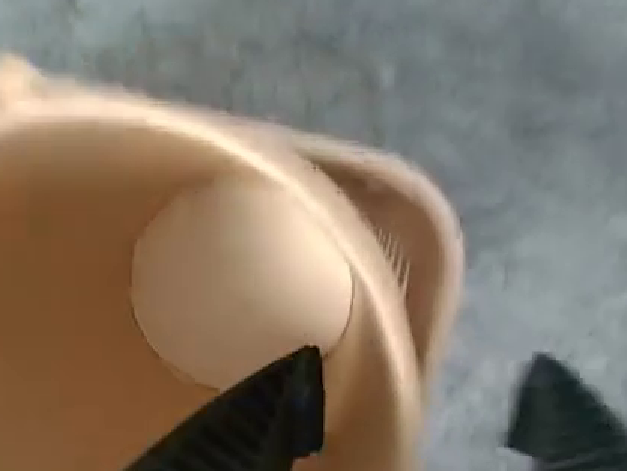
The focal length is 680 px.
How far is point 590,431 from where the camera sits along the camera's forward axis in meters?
0.10

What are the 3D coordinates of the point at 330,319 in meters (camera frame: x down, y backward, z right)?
(0.028, -0.222, 0.005)

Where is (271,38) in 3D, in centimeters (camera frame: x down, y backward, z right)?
(-7.3, -25.8, -1.5)

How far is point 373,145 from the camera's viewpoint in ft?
0.85

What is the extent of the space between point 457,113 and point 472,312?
0.253 ft

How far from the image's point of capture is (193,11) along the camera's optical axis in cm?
26.0

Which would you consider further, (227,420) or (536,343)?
(536,343)

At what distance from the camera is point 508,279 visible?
26.1cm

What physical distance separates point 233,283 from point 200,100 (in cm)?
7.9

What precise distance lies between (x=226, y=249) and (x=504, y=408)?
131mm

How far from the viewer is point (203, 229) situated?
22.1 cm

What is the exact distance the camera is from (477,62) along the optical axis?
0.25 meters

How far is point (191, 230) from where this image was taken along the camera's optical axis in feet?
0.73

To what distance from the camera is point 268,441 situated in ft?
0.35

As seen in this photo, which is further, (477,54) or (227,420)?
(477,54)

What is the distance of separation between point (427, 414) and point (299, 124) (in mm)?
126

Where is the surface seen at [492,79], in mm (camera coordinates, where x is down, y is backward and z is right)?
(-58, -253, 67)

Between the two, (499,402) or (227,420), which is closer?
(227,420)

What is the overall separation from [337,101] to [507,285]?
0.316 feet

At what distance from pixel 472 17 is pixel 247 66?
0.09 meters

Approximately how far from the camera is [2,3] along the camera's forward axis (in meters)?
0.27
